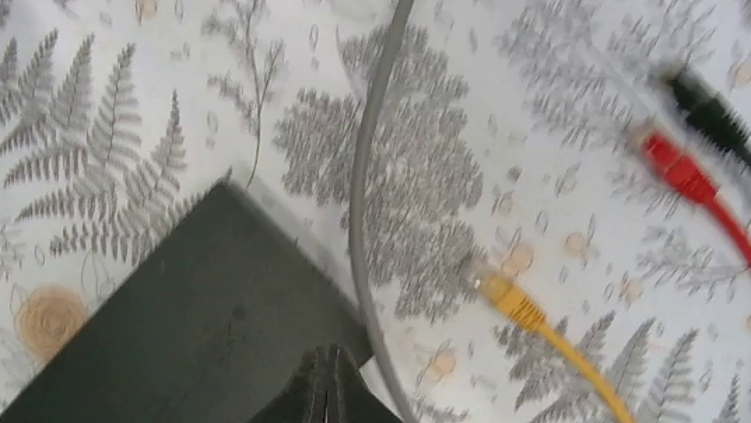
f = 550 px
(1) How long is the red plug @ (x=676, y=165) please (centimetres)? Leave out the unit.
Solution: 4.2
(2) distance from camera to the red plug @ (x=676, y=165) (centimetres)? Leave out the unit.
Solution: 23.1
